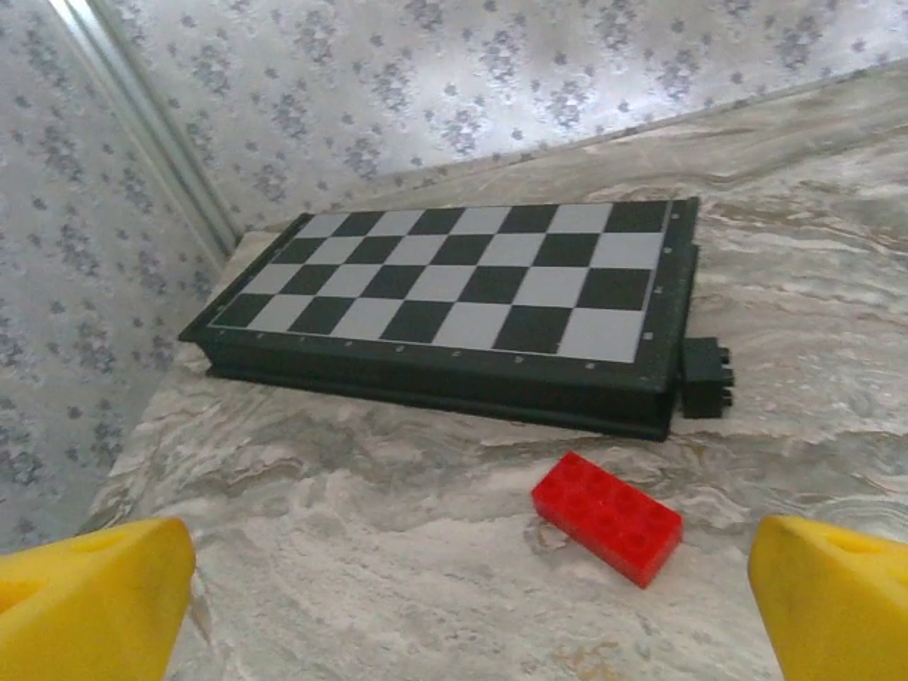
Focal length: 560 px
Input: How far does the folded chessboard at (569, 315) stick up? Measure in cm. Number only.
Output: 4.2
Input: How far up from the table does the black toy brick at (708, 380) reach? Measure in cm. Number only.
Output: 2.9
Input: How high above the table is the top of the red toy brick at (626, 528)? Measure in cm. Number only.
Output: 2.2
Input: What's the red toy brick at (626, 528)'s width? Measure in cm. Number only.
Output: 3.5
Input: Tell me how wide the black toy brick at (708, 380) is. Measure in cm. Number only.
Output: 2.7
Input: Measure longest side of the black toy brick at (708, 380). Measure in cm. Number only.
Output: 4.2
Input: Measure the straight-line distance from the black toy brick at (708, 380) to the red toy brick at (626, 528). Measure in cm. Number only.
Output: 9.0
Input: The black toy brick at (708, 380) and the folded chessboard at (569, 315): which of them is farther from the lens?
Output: folded chessboard
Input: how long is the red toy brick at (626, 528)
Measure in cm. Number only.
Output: 6.4
